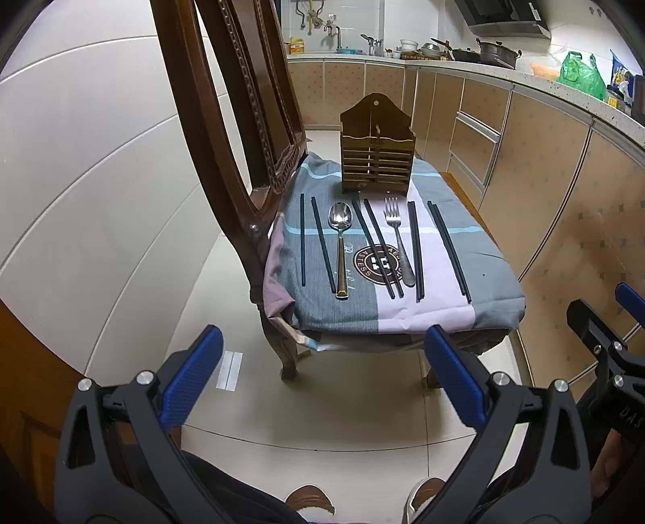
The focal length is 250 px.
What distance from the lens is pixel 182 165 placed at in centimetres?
72.1

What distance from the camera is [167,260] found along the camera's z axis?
2.256 feet

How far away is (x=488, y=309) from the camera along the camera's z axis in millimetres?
276

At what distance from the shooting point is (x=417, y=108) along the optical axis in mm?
1582

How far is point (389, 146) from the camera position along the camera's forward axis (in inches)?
16.38

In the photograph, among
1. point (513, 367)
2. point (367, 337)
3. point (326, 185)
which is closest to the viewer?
point (367, 337)

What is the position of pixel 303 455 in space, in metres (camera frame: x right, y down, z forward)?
(-0.049, 0.493, 0.465)

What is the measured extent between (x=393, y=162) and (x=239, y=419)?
0.715m

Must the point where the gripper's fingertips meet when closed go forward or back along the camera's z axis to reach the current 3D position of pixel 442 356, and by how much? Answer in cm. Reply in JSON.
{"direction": "back", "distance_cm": 4.3}

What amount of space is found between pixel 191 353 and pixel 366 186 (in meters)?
0.466

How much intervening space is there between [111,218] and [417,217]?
0.678 metres

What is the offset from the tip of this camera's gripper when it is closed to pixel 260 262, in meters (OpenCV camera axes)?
(-0.076, -0.027, 0.164)

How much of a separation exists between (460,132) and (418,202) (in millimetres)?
886

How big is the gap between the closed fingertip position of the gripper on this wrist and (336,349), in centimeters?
19.5

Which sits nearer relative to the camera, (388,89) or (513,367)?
(513,367)

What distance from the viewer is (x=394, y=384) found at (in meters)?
0.605

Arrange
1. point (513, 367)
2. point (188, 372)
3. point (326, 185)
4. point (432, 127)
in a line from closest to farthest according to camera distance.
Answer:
point (188, 372), point (326, 185), point (513, 367), point (432, 127)

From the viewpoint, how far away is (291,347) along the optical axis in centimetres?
46.2

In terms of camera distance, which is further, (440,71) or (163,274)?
(440,71)

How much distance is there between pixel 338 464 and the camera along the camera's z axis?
1.464 feet

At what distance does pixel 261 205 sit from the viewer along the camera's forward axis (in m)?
0.303

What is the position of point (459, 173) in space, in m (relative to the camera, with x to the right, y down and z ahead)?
(0.694, -0.422, 1.076)

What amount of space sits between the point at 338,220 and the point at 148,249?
0.558 m

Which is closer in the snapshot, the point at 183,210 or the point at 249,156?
the point at 249,156

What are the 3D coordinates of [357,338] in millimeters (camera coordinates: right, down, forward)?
(43, 104, 296)

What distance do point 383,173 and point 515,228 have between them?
0.598m

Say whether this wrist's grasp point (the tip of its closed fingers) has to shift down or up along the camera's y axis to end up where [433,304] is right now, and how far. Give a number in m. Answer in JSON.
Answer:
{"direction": "down", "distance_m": 0.028}
